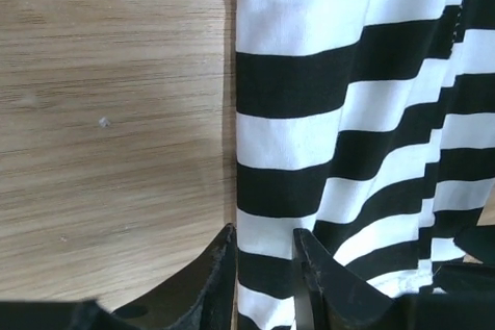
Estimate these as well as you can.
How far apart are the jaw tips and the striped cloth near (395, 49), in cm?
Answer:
8.0 cm
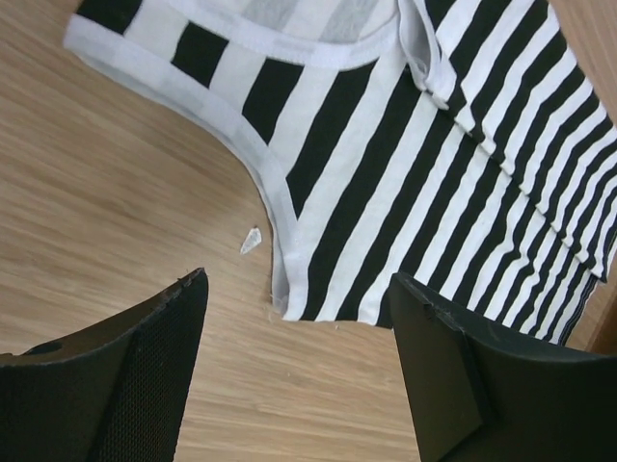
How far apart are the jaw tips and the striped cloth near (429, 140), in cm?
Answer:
15.3 cm
